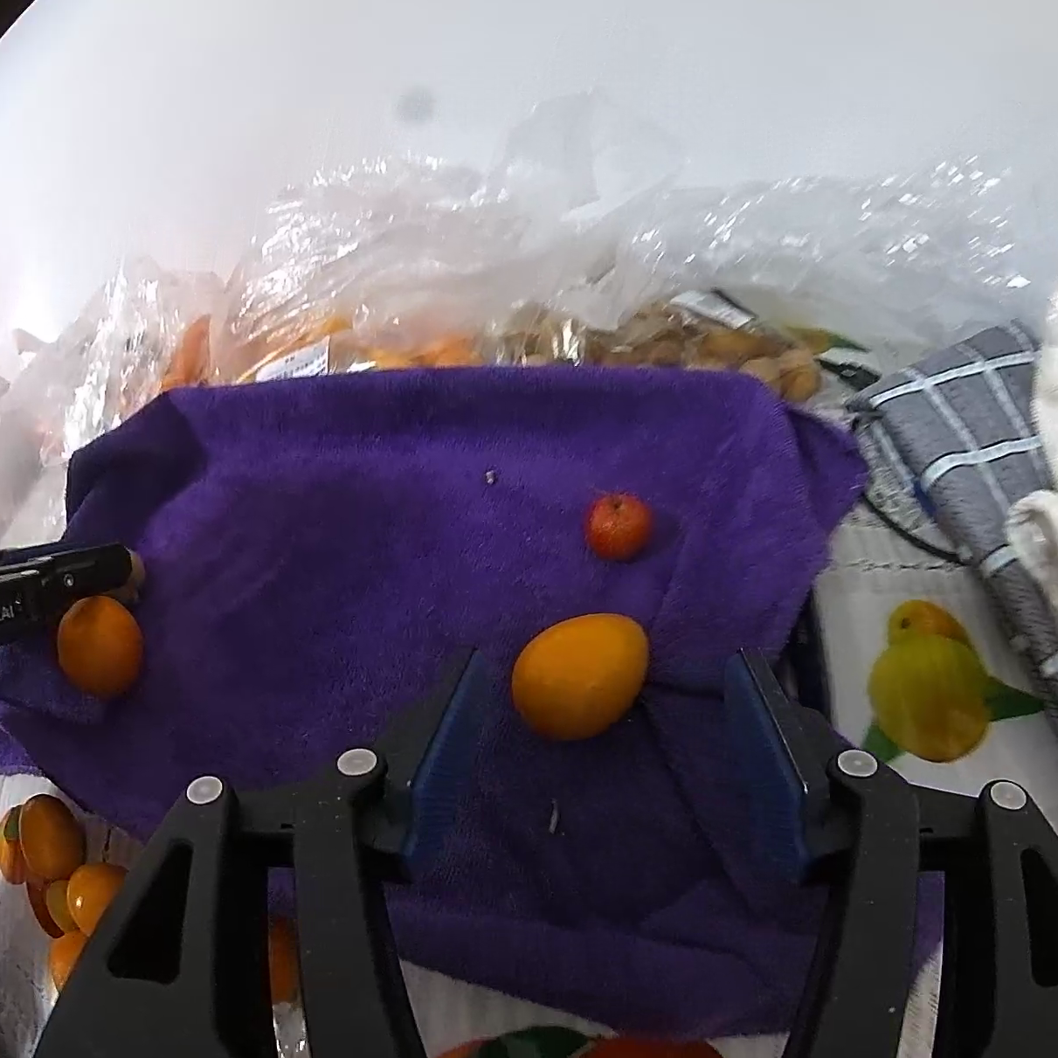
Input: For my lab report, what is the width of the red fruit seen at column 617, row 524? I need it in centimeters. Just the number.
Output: 2
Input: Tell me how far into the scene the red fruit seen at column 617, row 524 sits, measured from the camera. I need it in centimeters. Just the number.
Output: 18
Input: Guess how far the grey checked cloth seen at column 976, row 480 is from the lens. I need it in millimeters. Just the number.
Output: 170
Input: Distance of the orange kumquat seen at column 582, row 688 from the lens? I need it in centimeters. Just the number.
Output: 13
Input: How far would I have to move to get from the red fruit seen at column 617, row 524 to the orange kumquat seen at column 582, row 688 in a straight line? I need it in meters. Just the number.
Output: 0.06
